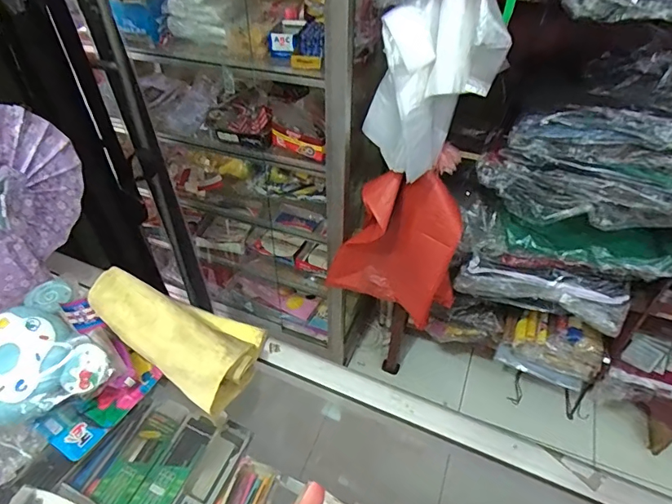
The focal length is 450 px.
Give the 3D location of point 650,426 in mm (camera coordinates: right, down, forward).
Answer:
(922, 516, 1419)

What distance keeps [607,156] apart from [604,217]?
0.133 metres

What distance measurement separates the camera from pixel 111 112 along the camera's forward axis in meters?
0.977

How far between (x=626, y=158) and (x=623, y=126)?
0.058 meters

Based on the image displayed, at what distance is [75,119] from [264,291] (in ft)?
2.582

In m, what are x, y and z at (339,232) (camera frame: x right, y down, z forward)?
(0.006, -0.048, 1.106)

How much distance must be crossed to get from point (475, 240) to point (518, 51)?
40.7cm

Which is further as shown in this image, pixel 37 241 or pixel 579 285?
pixel 579 285

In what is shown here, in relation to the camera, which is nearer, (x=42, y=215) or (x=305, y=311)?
(x=42, y=215)

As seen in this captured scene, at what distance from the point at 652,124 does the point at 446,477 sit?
1067 mm

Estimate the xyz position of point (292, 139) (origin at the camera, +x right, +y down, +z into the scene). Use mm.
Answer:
(-106, -268, 1080)

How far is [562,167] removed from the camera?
2.902 feet

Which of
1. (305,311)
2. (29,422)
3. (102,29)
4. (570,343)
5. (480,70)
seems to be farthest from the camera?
(305,311)

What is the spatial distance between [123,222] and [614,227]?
110.9 centimetres

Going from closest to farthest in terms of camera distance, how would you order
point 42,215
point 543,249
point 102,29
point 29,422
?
point 29,422
point 42,215
point 102,29
point 543,249

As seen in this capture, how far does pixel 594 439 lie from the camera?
57.67 inches

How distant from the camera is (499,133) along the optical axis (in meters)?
0.972

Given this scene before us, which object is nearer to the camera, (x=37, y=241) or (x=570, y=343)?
(x=37, y=241)

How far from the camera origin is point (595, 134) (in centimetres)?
84.4

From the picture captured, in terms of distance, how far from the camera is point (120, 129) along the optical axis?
102.7 centimetres

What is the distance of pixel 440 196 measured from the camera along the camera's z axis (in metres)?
0.993

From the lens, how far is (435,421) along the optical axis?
41.2 centimetres

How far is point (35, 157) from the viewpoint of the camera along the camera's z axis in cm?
44.3
